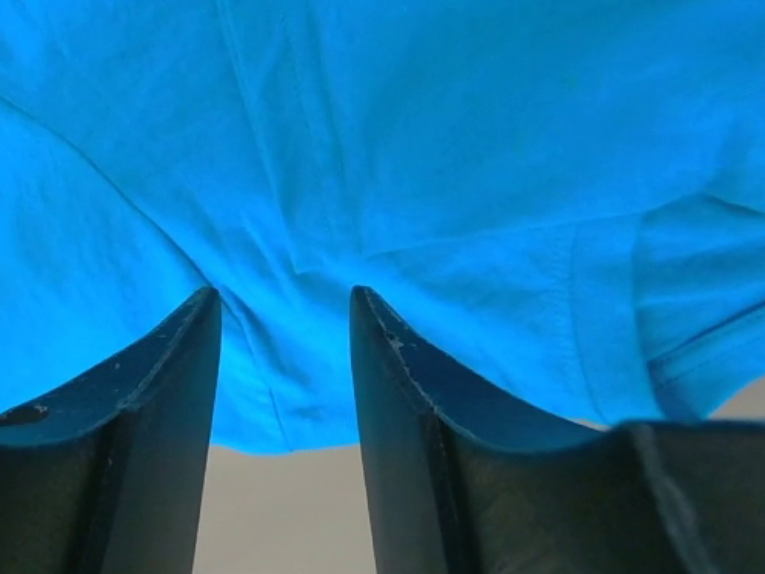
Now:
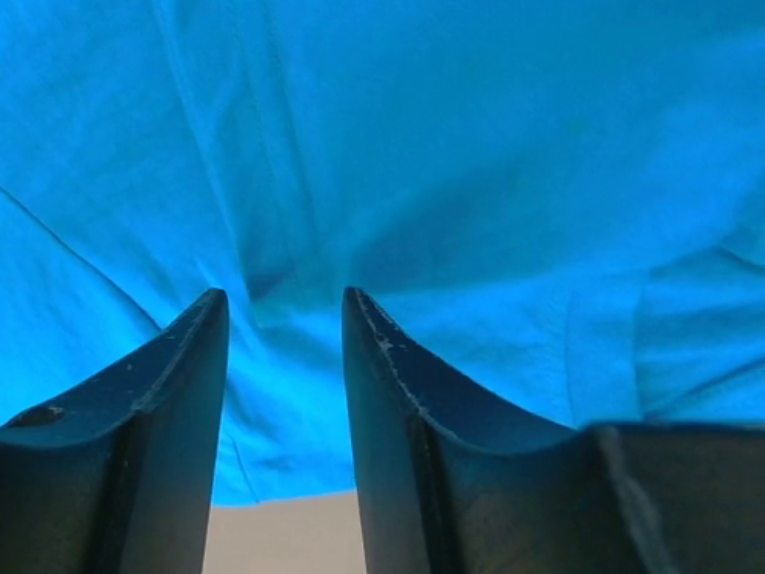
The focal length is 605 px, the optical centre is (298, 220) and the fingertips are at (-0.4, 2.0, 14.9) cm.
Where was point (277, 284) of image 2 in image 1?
[312, 232]
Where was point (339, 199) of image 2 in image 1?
[365, 153]
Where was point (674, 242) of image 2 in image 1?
[664, 188]
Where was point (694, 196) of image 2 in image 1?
[679, 144]
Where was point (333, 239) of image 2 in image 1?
[360, 191]
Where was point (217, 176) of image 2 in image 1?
[261, 131]
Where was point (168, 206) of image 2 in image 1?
[217, 163]
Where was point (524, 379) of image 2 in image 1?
[534, 323]
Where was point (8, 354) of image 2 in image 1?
[72, 307]
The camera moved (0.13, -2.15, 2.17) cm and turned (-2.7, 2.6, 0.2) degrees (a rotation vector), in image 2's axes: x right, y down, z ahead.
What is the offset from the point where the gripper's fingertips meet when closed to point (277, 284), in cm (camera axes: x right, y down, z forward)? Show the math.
Match in image 1: (312, 232)
Lens distortion: small
Without the rotation = (312, 232) rotated by (2.7, -2.6, -0.2) degrees = (285, 203)
Parallax in y = 203 - 284 = -81 px
Pixels from centre = 203 - 220 = -17 px
Depth = (focal length · move down - pixels from centre · move ahead) / parallax = (605 · (-2.15) - (-17) · 2.17) / (-81) = (-1300.75 - (-36.89)) / (-81) = -1263.86 / (-81) = 15.6 cm
Right of the camera = (x - centre x) · depth / focal length = (277 - 298) · 15.6 / 605 = -0.5 cm
Down from the camera = (y - centre y) · depth / focal length = (284 - 220) · 15.6 / 605 = 1.7 cm
From the fingertips = (right, down, depth) - fingertips = (-0.5, 1.7, 15.6) - (-0.4, 2.0, 14.9) = (-0.1, -0.3, 0.7) cm
If I closed now, would that point be between the fingertips? maybe
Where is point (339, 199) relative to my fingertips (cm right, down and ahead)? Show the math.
Match in image 1: (365, 153)
Lens distortion: small
Without the rotation = (365, 153) rotated by (2.7, -2.6, -0.2) degrees = (337, 124)
Parallax in y = 124 - 199 = -75 px
Pixels from centre = 124 - 220 = -96 px
Depth = (focal length · move down - pixels from centre · move ahead) / parallax = (605 · (-2.15) - (-96) · 2.17) / (-75) = (-1300.75 - (-208.32)) / (-75) = -1092.43 / (-75) = 14.6 cm
Right of the camera = (x - centre x) · depth / focal length = (339 - 298) · 14.6 / 605 = 1.0 cm
Down from the camera = (y - centre y) · depth / focal length = (199 - 220) · 14.6 / 605 = -0.5 cm
From the fingertips = (right, down, depth) - fingertips = (1.0, -0.5, 14.6) - (-0.4, 2.0, 14.9) = (1.4, -2.5, -0.3) cm
If I closed now, would that point be between the fingertips? no
